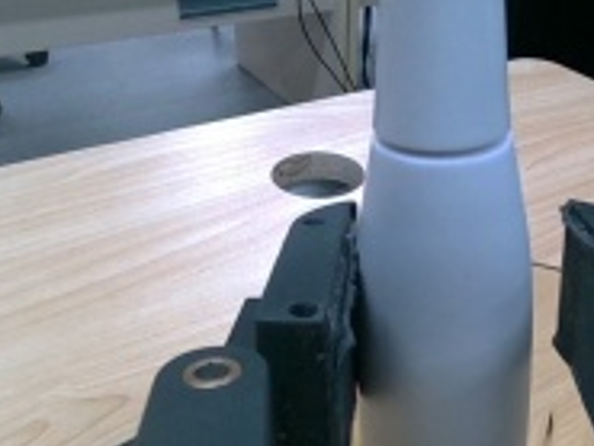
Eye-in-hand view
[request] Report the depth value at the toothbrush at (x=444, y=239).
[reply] Its depth is about 3.3 inches.
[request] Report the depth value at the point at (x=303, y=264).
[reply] Its depth is about 3.4 inches.
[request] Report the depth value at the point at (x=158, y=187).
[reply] Its depth is about 14.4 inches.
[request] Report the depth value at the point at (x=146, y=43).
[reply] Its depth is about 85.2 inches.
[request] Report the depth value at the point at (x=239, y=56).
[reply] Its depth is about 79.6 inches.
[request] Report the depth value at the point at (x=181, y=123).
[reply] Its depth is about 67.9 inches.
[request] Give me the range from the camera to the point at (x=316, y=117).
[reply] 17.0 inches.
